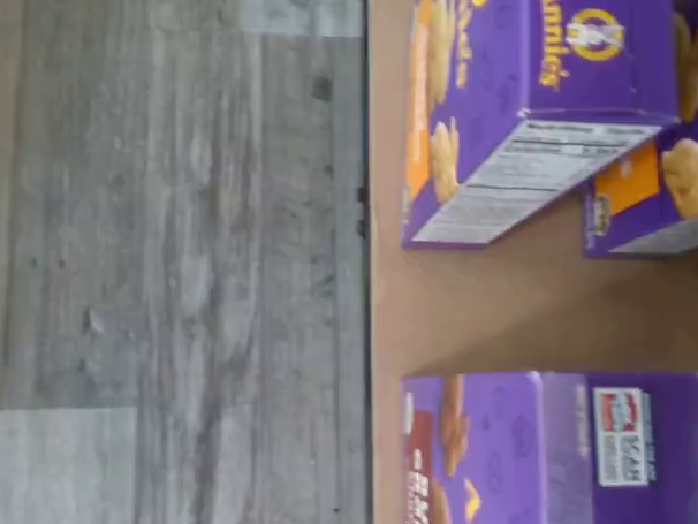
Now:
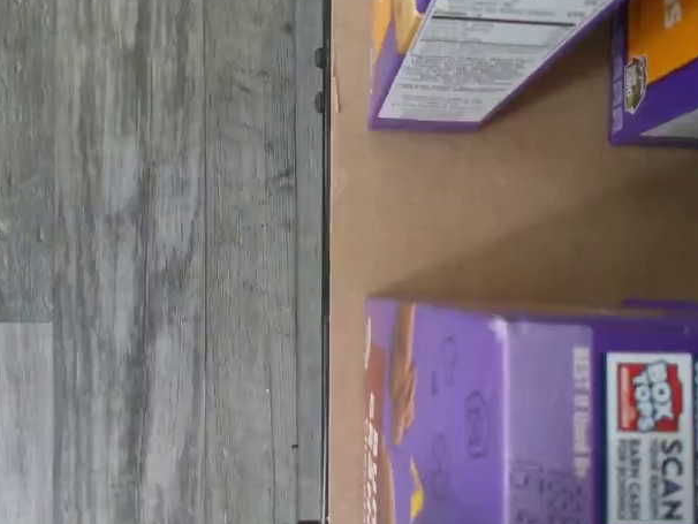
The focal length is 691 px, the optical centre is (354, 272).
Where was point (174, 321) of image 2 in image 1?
[236, 404]
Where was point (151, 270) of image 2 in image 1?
[218, 361]
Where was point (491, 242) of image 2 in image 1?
[498, 334]
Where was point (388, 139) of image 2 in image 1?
[416, 256]
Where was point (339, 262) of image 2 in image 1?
[380, 351]
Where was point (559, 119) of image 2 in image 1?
[545, 240]
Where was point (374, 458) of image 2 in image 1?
[424, 498]
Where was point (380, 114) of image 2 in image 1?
[414, 238]
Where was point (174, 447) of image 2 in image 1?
[235, 513]
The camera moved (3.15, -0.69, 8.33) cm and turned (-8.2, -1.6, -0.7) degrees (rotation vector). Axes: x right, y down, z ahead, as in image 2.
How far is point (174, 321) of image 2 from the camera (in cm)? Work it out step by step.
Same point in image 1: (236, 404)
Lens distortion: small
Corrected for the turn = (236, 404) rotated by (8.2, 1.6, 0.7) degrees = (257, 302)
Parallax in x = 257 - 174 = 83 px
Pixels from centre = 257 - 354 = -97 px
Depth = (focal length × move right - pixels from centre × move ahead) / parallax = (691 × 3.15 - (-97) × 8.33) / 83 = (2176.65 - (-808.01)) / 83 = 2984.66 / 83 = 36.0 cm
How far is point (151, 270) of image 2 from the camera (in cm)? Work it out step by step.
Same point in image 1: (218, 361)
Lens distortion: small
Corrected for the turn = (218, 361) rotated by (8.2, 1.6, 0.7) degrees = (238, 260)
Parallax in x = 238 - 151 = 87 px
Pixels from centre = 238 - 354 = -116 px
Depth = (focal length × move right - pixels from centre × move ahead) / parallax = (691 × 3.15 - (-116) × 8.33) / 87 = (2176.65 - (-966.28)) / 87 = 3142.93 / 87 = 36.1 cm
